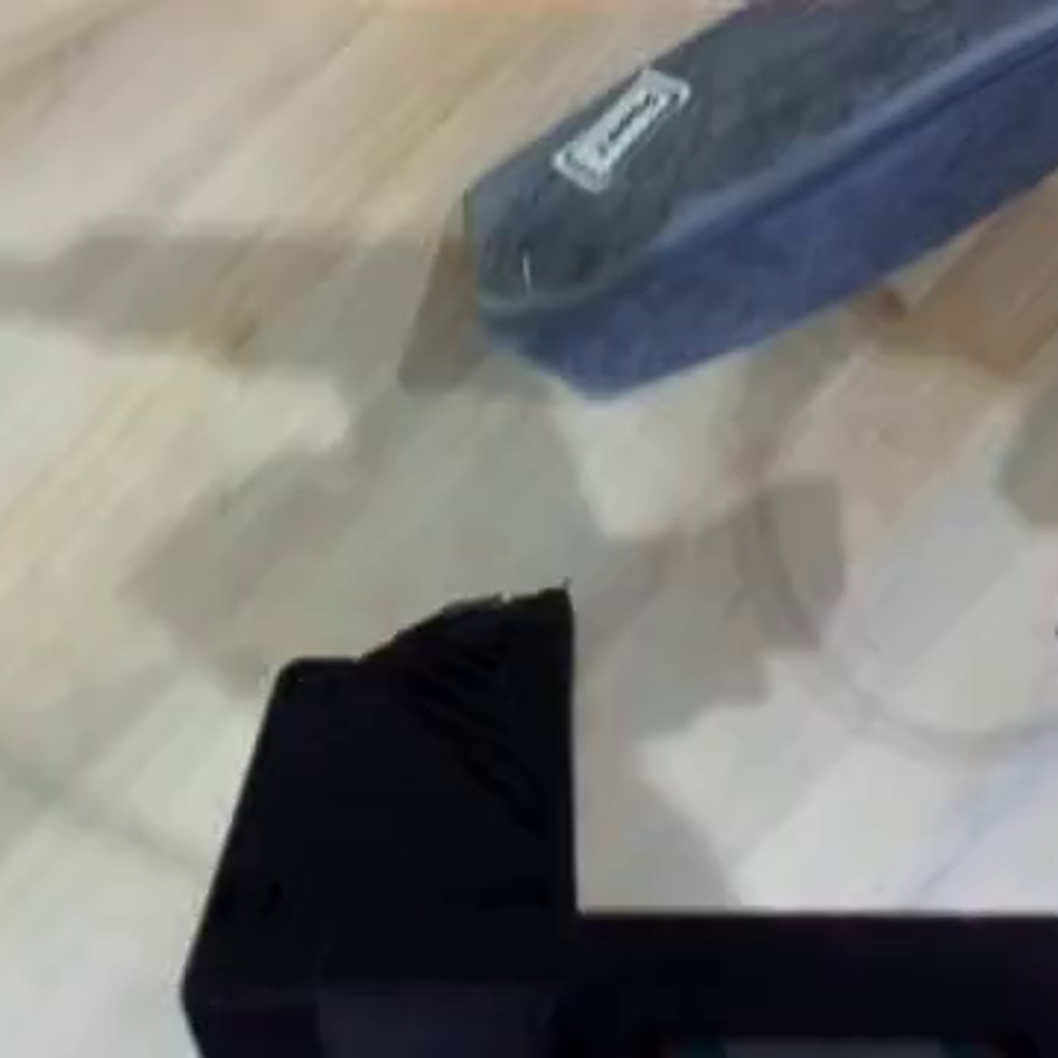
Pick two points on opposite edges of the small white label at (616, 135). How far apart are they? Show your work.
Real size ≈ 3.8 cm
Endpoints: (572, 180), (674, 79)
Apparent size = √((674 - 572)² + (180 - 79)²) = 144 px
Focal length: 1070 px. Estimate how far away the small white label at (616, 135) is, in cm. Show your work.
Depth = focal length · real size / apparent size = 1070 · 3.8 / 144 = 28.2 cm
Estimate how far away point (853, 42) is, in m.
0.258
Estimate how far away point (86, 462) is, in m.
0.303
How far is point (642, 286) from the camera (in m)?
0.260
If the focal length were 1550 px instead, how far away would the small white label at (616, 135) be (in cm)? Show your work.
Depth = focal length · real size / apparent size = 1550 · 3.8 / 144 = 40.9 cm
